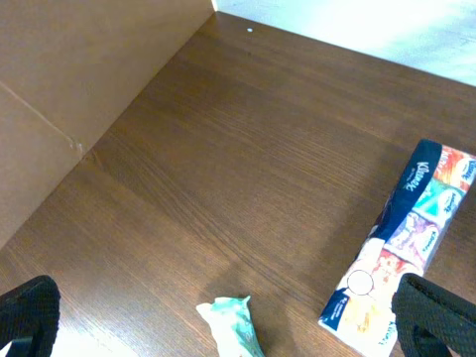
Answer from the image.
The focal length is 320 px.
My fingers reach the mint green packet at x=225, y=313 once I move 1.5cm left, 23.5cm down and 19.8cm forward.
